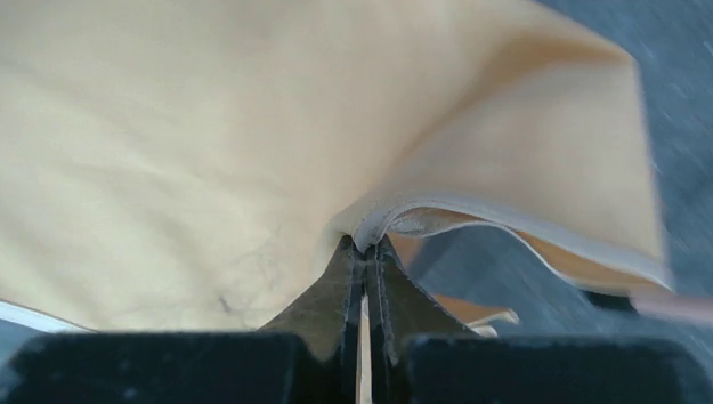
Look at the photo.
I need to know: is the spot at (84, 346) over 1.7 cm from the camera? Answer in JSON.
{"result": true}
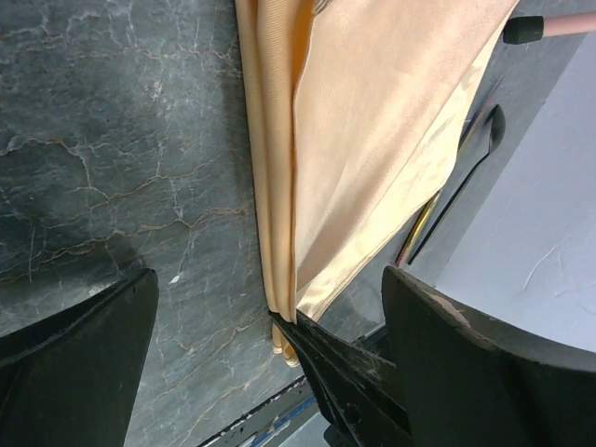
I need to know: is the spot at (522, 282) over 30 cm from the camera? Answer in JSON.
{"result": true}
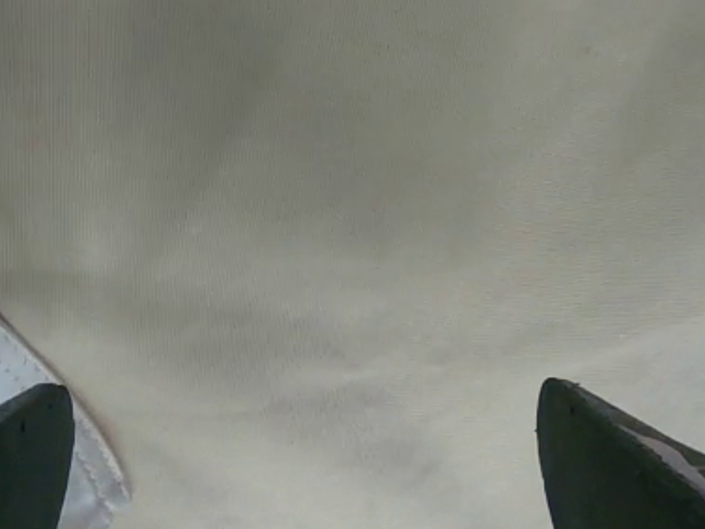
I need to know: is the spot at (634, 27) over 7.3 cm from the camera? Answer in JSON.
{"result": true}
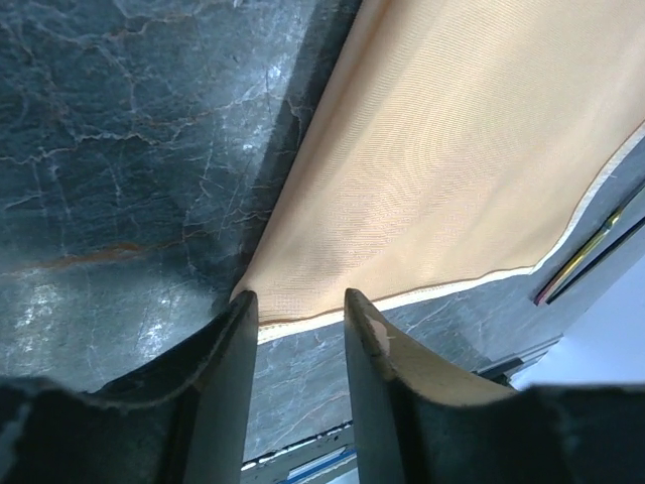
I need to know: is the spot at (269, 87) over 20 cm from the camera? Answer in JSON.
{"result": false}
